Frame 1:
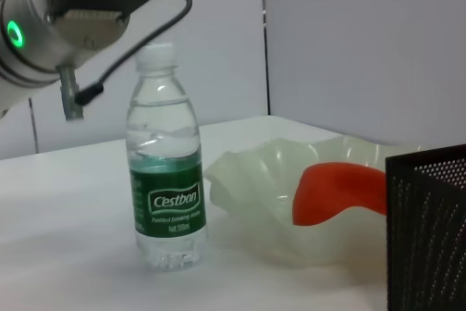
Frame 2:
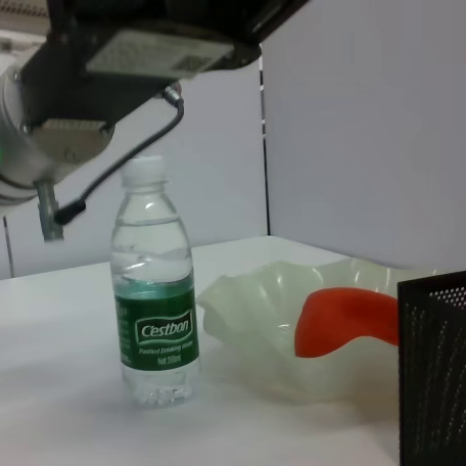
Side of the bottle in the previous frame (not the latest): left.
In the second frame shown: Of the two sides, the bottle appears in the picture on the left.
